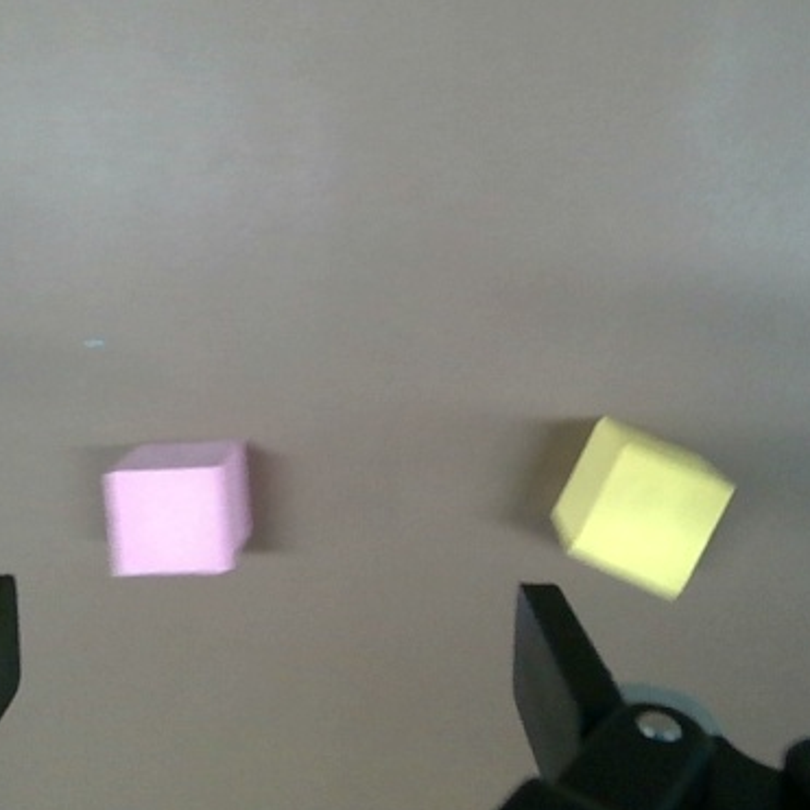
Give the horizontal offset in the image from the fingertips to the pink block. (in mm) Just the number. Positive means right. -69
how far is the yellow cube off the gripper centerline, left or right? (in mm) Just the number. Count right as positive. +173
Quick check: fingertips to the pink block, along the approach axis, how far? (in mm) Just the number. 289
